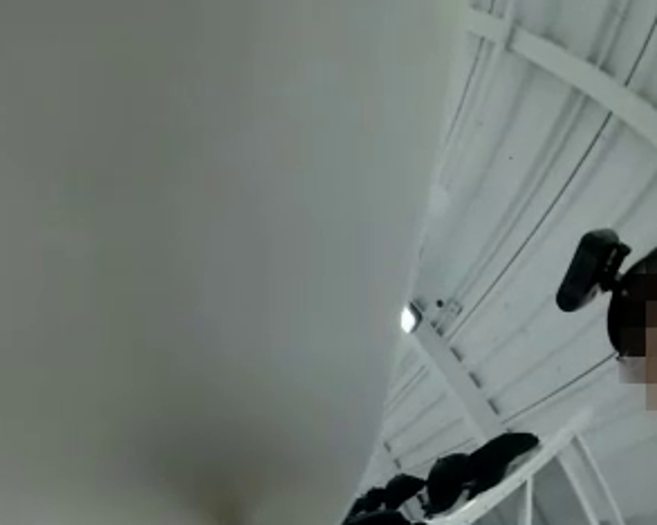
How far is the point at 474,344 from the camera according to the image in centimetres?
232.0

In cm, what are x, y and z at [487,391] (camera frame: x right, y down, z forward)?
(118.4, 84.9, 230.5)

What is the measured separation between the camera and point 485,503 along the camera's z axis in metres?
0.598

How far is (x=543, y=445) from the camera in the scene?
2.391 ft

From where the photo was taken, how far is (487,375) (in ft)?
7.538

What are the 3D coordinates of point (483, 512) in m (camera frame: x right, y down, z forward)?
(0.363, 0.491, 0.582)

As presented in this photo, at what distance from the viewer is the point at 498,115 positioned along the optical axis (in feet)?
5.580

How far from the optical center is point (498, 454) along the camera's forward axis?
0.717 meters

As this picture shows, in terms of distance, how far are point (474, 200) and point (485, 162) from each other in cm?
22.1

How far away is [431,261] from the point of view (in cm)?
233.0

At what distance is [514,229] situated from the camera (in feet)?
6.169

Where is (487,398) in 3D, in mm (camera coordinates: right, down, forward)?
(1178, 888, 2273)

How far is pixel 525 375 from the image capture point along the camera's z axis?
2.069 metres
